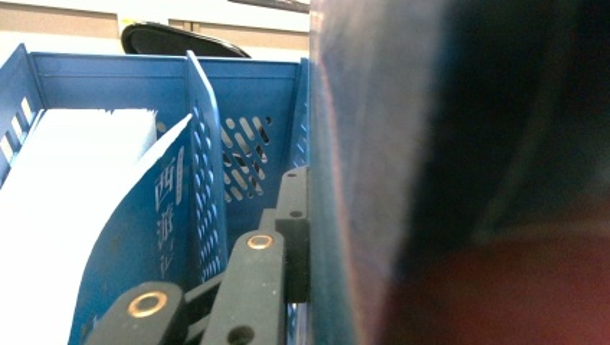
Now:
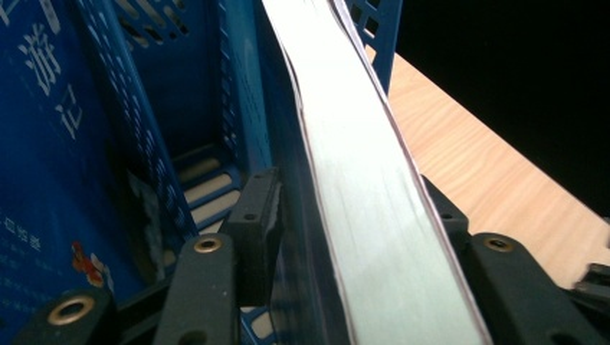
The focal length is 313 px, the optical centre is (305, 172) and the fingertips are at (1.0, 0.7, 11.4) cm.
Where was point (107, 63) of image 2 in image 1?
[200, 215]
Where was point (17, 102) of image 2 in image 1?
[144, 262]
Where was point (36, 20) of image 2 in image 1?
[170, 201]
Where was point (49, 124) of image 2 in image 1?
[154, 270]
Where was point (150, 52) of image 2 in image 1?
[231, 205]
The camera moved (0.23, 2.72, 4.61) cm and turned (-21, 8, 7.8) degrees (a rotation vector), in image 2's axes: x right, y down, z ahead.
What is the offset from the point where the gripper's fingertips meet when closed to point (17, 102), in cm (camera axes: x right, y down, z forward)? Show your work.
Match in image 1: (144, 262)
Lens distortion: small
With the camera's turn undone = (144, 262) rotated by (21, -8, -7.8) degrees = (101, 172)
Disparity in x = 101 - 17 = 84 px
Pixels from centre = 101 - 305 = -204 px
Depth = (focal length * move right - pixels from centre * move ahead) / disparity = (313 * 0.23 - (-204) * 4.61) / 84 = (71.99 - (-940.44)) / 84 = 1012.43 / 84 = 12.1 cm
Right of the camera = (x - centre x) * depth / focal length = (17 - 305) * 12.1 / 313 = -11.1 cm
Down from the camera = (y - centre y) * depth / focal length = (102 - 172) * 12.1 / 313 = -2.7 cm
From the fingertips = (right, down, depth) - fingertips = (-11.1, -2.7, 12.1) - (1.0, 0.7, 11.4) = (-12.1, -3.4, 0.7) cm
If I closed now, would that point be between the fingertips? no
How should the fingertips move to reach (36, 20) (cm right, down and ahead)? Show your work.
Match in image 1: (170, 201)
Lens distortion: small
With the camera's turn undone = (170, 201) rotated by (21, -8, -7.8) degrees = (108, 106)
Disparity in y = 106 - 20 = 86 px
Pixels from centre = 106 - 172 = -66 px
Depth = (focal length * move down - pixels from centre * move ahead) / disparity = (313 * 2.72 - (-66) * 4.61) / 86 = (851.36 - (-304.26)) / 86 = 1155.62 / 86 = 13.4 cm
Right of the camera = (x - centre x) * depth / focal length = (36 - 305) * 13.4 / 313 = -11.5 cm
Down from the camera = (y - centre y) * depth / focal length = (20 - 172) * 13.4 / 313 = -6.5 cm
From the fingertips = (right, down, depth) - fingertips = (-11.5, -6.5, 13.4) - (1.0, 0.7, 11.4) = (-12.5, -7.2, 2.0) cm
If I closed now, would that point be between the fingertips? no
